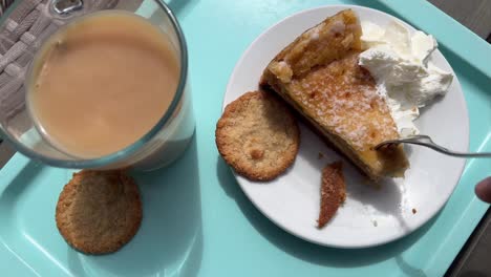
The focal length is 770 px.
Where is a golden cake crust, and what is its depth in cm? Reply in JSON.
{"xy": [339, 96], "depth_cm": 60.9}
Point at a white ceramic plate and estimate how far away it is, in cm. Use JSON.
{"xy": [362, 198], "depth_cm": 60.2}
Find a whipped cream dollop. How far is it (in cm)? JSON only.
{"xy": [403, 70], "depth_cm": 60.6}
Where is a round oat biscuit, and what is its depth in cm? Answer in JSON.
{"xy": [258, 135], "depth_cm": 61.5}
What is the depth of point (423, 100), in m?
0.613
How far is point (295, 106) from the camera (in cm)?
61.7
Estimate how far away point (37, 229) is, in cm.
63.0
